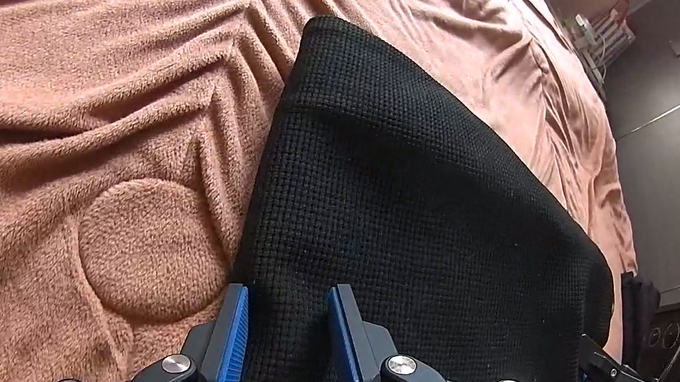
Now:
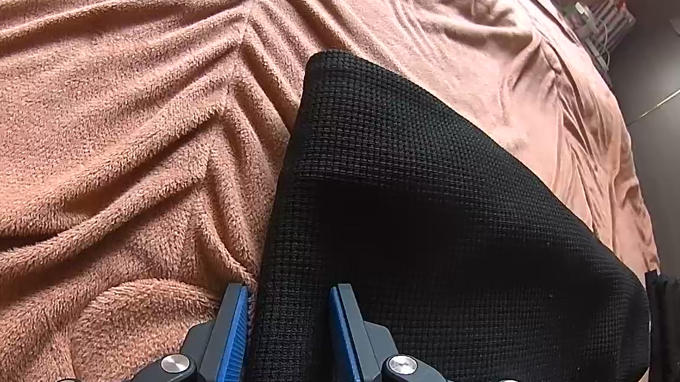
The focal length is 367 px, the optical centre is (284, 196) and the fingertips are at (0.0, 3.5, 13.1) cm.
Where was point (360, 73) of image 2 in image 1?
[352, 34]
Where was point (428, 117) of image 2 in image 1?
[402, 75]
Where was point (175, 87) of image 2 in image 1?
[190, 34]
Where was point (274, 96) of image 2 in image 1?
[272, 50]
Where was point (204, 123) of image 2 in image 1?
[212, 64]
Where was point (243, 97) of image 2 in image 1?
[245, 48]
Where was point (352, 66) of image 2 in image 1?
[345, 29]
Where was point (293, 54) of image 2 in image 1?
[291, 21]
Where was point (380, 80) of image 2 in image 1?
[368, 42]
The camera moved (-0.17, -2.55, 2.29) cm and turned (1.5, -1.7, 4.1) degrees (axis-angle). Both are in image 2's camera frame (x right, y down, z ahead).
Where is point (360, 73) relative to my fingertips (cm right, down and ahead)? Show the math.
In image 1: (352, 34)
Lens distortion: too large to triangulate
Estimated depth ~ 13.7 cm
Right of the camera ~ 3.0 cm
Down from the camera ~ -4.9 cm
Offset = (right, down, depth) - fingertips = (3.0, -4.9, 13.7) - (0.0, 3.5, 13.1) = (3.0, -8.4, 0.6) cm
Between the fingers? no
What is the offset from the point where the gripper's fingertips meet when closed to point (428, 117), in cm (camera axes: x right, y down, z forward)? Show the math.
In image 1: (402, 75)
Lens distortion: too large to triangulate
Estimated depth ~ 14.0 cm
Right of the camera ~ 5.9 cm
Down from the camera ~ -3.3 cm
Offset = (right, down, depth) - fingertips = (5.9, -3.3, 14.0) - (0.0, 3.5, 13.1) = (5.9, -6.8, 0.9) cm
Between the fingers? no
